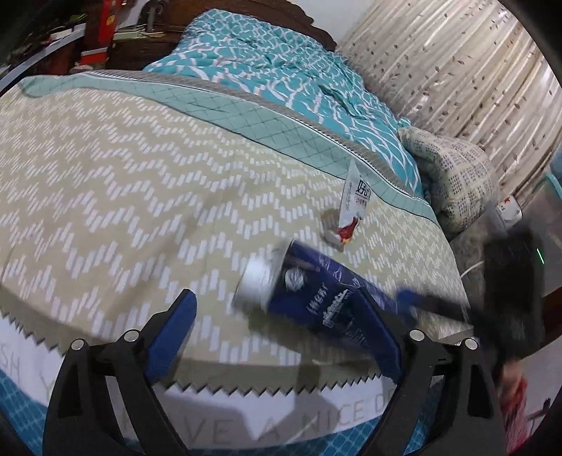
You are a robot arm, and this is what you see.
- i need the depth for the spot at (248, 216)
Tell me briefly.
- About 19.6 centimeters.
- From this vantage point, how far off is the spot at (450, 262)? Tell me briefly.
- Its depth is about 40.0 centimeters.
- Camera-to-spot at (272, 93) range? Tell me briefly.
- 49.0 centimeters or so.
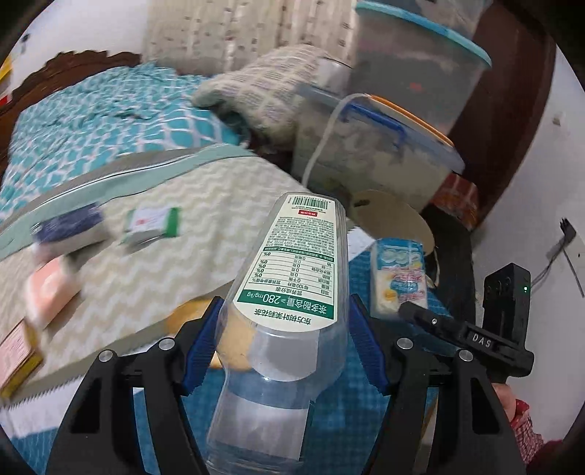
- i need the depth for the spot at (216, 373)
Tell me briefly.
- About 18.3 centimeters.
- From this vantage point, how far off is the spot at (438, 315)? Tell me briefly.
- Its depth is about 17.4 centimeters.
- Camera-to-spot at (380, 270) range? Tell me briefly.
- 23.7 centimeters or so.
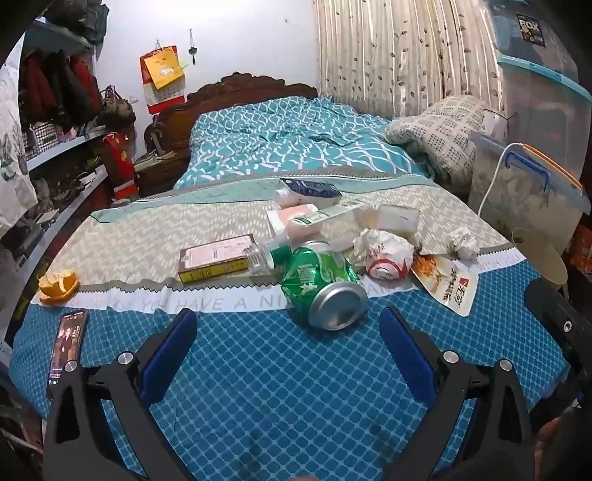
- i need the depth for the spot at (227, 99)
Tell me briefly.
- About 174.2 centimeters.
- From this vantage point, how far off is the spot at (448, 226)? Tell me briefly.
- Its depth is about 38.7 centimeters.
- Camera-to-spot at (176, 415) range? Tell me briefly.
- 16.0 centimeters or so.
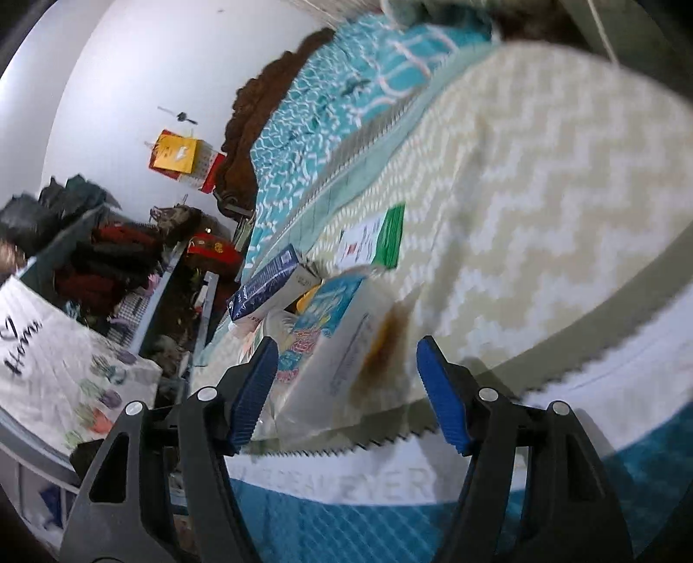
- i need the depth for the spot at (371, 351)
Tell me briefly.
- About 18.0 centimeters.
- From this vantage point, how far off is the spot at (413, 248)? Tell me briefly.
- Its depth is about 19.8 centimeters.
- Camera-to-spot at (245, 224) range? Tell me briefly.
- 195.9 centimeters or so.
